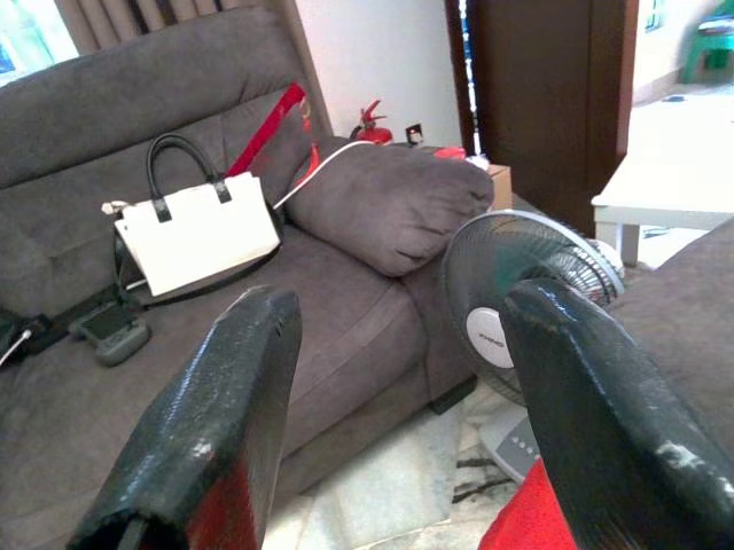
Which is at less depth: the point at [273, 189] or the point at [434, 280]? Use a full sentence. In the depth comparison of the point at [273, 189] and the point at [434, 280], the closer one is the point at [434, 280].
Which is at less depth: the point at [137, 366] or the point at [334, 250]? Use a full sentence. In the depth comparison of the point at [137, 366] and the point at [334, 250], the closer one is the point at [137, 366].
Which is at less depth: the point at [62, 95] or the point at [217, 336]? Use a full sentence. In the depth comparison of the point at [62, 95] and the point at [217, 336], the closer one is the point at [217, 336].
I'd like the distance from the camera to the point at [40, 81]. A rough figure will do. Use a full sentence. From where the picture was taken, the point at [40, 81] is about 977 millimetres away.
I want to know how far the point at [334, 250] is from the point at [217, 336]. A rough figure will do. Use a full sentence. As the crow flies, the point at [334, 250] to the point at [217, 336] is 889 millimetres.
